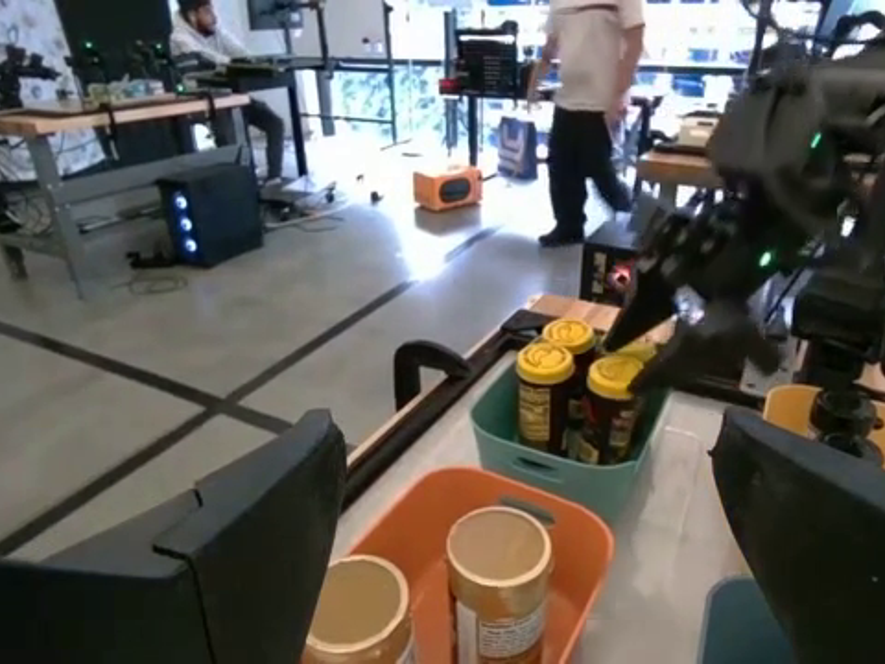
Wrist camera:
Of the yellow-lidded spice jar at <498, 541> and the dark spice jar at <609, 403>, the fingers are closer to the yellow-lidded spice jar.
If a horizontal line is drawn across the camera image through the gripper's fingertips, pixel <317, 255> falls above it.
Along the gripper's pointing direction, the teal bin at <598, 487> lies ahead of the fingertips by 29.2cm.
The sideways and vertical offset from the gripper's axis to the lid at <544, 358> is 5.0cm right and 14.0cm down.
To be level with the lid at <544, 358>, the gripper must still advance 38.8cm.
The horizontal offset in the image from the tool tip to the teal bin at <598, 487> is 8.3cm right.
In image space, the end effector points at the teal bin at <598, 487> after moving down.
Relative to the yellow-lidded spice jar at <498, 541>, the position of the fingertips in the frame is higher.
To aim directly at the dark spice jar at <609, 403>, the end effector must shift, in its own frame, down.
